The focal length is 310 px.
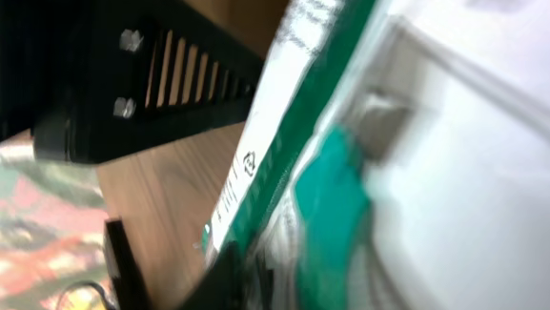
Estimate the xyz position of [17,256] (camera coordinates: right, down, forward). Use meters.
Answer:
(-0.658, 0.259, 0.778)

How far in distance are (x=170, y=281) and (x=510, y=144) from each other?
283 mm

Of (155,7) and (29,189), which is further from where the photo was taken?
(29,189)

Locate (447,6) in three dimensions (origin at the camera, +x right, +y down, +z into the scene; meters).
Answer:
(0.045, -0.039, 0.081)

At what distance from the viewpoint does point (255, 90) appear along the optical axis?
127 millimetres

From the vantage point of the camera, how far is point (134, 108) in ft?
0.326

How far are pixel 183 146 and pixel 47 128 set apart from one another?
146 mm

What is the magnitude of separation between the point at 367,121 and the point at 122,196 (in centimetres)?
41.4

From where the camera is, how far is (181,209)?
24.6 cm

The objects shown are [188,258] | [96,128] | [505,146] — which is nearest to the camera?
[505,146]

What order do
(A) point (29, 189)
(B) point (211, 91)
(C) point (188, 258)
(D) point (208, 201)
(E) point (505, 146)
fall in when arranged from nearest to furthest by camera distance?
(E) point (505, 146) < (B) point (211, 91) < (D) point (208, 201) < (C) point (188, 258) < (A) point (29, 189)

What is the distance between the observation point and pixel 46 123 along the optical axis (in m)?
0.089

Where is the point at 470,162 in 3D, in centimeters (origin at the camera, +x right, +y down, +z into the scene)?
(4.9, 0.2, 7.8)

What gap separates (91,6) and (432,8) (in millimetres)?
92

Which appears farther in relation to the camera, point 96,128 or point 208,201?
point 208,201

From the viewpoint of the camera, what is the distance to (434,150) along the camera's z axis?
85mm

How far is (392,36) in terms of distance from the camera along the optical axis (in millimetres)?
94

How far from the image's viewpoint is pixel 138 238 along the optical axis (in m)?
0.365

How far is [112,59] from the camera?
0.293 feet

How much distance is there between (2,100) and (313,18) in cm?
8.8

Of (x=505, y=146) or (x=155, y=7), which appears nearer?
(x=505, y=146)

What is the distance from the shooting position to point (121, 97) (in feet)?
0.311

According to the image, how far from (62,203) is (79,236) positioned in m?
0.122
